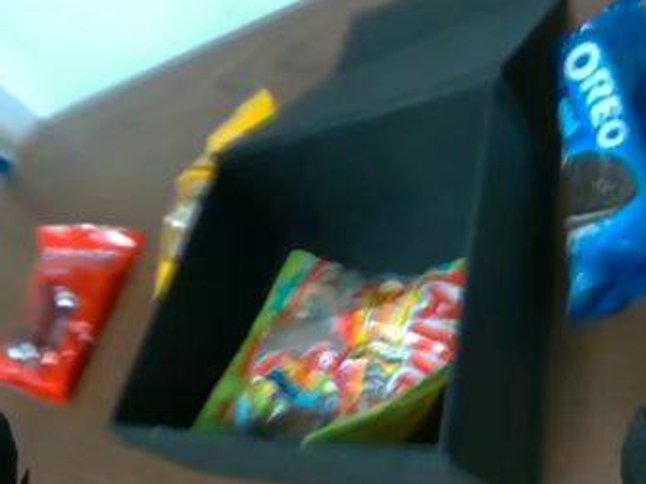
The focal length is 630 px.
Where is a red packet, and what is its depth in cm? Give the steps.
Position in the image: (87, 252)
Edges: (21, 388), (95, 225)
Size in pixels = √((95 - 21)² + (388 - 225)²) = 179 px
Physical size ≈ 15.4 cm
Depth = focal length · physical size / size in pixels = 630 · 15.4 / 179 = 54.2 cm
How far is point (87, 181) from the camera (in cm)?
72.5
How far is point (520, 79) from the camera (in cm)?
32.4
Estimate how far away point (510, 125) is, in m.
0.301
